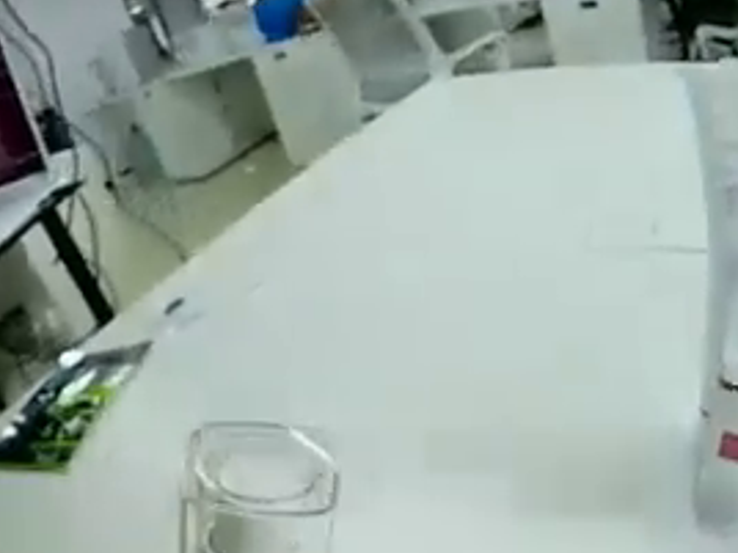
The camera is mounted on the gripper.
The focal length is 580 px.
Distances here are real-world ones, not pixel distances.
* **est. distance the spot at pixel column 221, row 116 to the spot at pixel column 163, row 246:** 1.20 m
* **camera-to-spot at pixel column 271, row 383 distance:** 0.41 m
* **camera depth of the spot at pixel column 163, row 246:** 2.87 m
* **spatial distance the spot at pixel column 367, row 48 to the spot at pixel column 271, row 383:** 1.78 m
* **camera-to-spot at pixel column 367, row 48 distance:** 1.95 m
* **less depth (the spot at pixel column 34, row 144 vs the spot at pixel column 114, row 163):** the spot at pixel column 34, row 144
